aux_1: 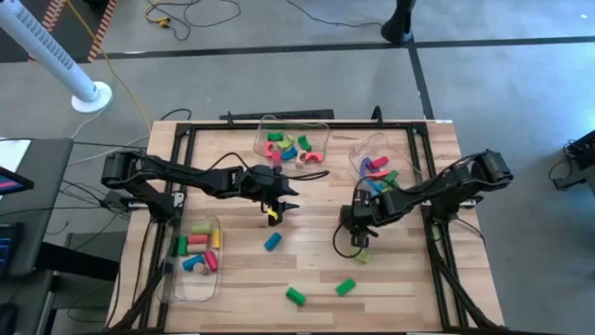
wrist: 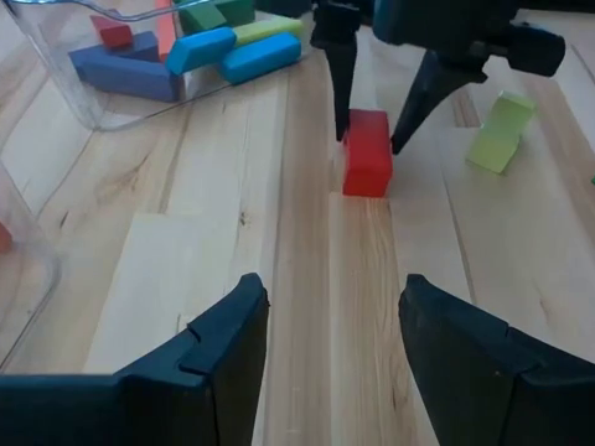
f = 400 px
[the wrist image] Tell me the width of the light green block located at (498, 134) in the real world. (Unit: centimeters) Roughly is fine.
3 cm
